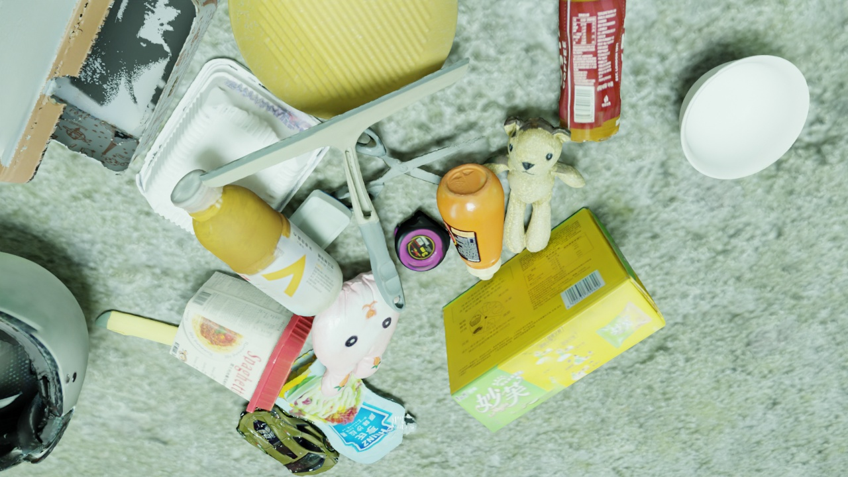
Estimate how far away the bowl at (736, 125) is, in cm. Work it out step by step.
Edge pixels: (679, 117), (807, 117)
True span ≈ 12.3 cm
Span in the image = 807 - 679 = 128 px
Focal length ≈ 610 px
Depth = focal length · true span / span in the image = 610 · 12.3 / 128 = 58.6 cm
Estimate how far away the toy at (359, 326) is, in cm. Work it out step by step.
Edge pixels: (369, 272), (326, 396)
True span ≈ 14.7 cm
Span in the image = √((369 - 326)² + (396 - 272)²) = 131 px
Depth = focal length · true span / span in the image = 610 · 14.7 / 131 = 68.5 cm
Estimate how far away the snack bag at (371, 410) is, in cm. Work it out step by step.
Edge pixels: (289, 374), (400, 444)
True span ≈ 16.7 cm
Span in the image = √((400 - 289)² + (444 - 374)²) = 131 px
Depth = focal length · true span / span in the image = 610 · 16.7 / 131 = 77.8 cm
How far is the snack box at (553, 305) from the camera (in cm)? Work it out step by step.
Edge pixels: (450, 391), (632, 268)
True span ≈ 23.1 cm
Span in the image = √((632 - 450)² + (391 - 268)²) = 220 px
Depth = focal length · true span / span in the image = 610 · 23.1 / 220 = 64.0 cm
